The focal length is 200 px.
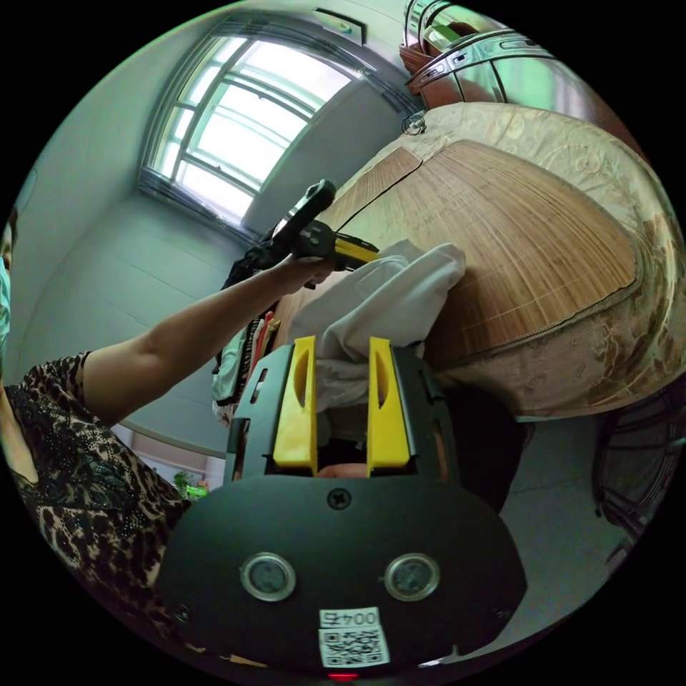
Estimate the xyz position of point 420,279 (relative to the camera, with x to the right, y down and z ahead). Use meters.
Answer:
(0.084, -0.076, 0.205)

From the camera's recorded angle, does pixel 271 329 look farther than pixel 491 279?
Yes

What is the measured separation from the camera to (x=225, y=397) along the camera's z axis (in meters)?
0.748

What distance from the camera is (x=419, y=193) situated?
45.7 centimetres

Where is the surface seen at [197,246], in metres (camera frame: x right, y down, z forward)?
(-1.971, -1.347, 2.028)

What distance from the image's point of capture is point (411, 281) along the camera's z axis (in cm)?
20.5

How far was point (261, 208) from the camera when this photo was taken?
6.717ft

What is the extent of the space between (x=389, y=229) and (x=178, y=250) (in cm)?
279.2

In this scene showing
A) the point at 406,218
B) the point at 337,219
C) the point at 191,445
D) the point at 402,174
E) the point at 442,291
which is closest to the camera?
the point at 442,291

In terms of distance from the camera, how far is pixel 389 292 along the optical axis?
0.207 m

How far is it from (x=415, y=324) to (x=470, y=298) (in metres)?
0.114

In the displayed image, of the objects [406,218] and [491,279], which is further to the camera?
[406,218]

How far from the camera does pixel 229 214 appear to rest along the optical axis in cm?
219.2

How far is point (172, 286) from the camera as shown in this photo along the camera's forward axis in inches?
69.03

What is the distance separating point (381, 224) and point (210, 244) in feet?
9.008

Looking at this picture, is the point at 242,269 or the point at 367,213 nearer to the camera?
the point at 367,213

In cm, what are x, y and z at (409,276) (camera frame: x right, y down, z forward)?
(7.0, -7.8, 20.4)

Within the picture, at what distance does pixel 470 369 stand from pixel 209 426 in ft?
8.120

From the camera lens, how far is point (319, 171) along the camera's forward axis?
63.62 inches

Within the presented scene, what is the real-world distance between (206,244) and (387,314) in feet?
10.014

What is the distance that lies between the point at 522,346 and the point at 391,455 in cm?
21.2

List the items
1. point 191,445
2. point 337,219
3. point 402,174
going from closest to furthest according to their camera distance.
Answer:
point 402,174 < point 337,219 < point 191,445

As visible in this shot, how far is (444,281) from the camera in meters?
0.196
